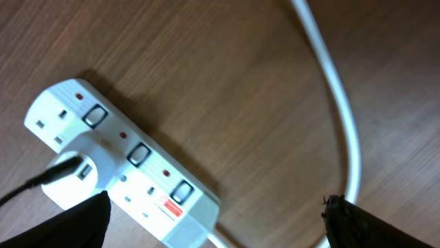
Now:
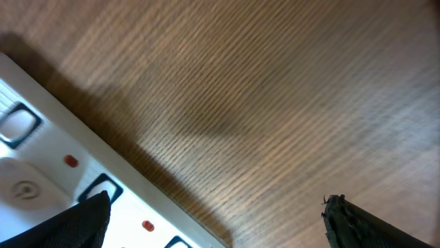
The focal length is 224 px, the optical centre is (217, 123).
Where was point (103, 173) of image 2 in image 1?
[140, 142]
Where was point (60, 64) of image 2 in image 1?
[116, 84]
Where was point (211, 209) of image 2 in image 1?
[204, 167]
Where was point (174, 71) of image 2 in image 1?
[179, 85]
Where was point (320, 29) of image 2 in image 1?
[254, 58]
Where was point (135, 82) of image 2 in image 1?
[158, 92]
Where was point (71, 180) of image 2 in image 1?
[122, 145]
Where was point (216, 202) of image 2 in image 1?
[207, 163]
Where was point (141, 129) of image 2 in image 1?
[161, 119]
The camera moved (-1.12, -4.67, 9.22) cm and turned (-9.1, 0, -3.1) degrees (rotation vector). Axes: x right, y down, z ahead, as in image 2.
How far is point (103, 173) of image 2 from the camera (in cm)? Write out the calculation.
In image 1: (140, 142)
Lens distortion: small
Without the rotation = (140, 142) rotated by (9.1, 0, 3.1) degrees = (140, 102)
Parallax in y = 102 − 173 = -71 px
Pixels from centre = 102 − 123 = -21 px
Depth = (focal length × move down − pixels from centre × move ahead) / parallax = (224 × (-4.67) − (-21) × 9.22) / (-71) = (-1046.08 − (-193.62)) / (-71) = -852.46 / (-71) = 12.0 cm
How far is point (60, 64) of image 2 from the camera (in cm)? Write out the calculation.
In image 1: (116, 84)
Lens distortion: small
Without the rotation = (116, 84) rotated by (9.1, 0, 3.1) degrees = (115, 40)
Parallax in x = 115 − 60 = 55 px
Pixels from centre = 115 − 217 = -102 px
Depth = (focal length × move right − pixels from centre × move ahead) / parallax = (224 × (-1.12) − (-102) × 9.22) / 55 = (-250.88 − (-940.44)) / 55 = 689.56 / 55 = 12.5 cm
